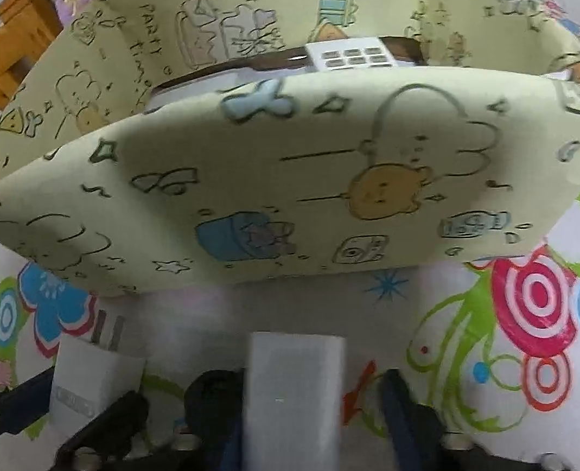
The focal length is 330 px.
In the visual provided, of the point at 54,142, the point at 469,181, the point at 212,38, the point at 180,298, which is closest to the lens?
the point at 469,181

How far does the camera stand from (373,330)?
0.416 feet

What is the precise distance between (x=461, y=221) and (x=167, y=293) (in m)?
0.128

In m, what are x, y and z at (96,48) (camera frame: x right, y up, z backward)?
(-0.104, 0.105, -0.137)

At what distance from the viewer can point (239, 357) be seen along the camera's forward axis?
0.429 feet

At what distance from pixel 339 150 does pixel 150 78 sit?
183 millimetres

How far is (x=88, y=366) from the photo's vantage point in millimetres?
115

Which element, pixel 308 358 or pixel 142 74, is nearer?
pixel 308 358

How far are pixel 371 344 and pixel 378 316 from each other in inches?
0.47

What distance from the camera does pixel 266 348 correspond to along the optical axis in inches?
3.64

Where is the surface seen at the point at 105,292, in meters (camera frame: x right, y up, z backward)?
(-0.087, -0.023, -0.138)

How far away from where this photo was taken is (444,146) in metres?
0.062

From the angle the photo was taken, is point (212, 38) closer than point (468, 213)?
No

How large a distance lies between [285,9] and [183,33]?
5.9cm

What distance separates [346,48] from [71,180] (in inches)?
6.19

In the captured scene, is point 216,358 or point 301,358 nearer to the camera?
point 301,358

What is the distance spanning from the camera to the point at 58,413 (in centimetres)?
10.8

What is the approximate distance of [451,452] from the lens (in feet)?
0.199

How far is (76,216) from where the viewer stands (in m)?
0.077

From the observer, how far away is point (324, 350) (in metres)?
0.092

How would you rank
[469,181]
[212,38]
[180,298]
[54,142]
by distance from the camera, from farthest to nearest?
[212,38]
[180,298]
[54,142]
[469,181]

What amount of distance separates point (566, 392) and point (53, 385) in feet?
0.774

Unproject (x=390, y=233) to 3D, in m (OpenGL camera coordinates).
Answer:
(0.030, 0.001, -0.098)
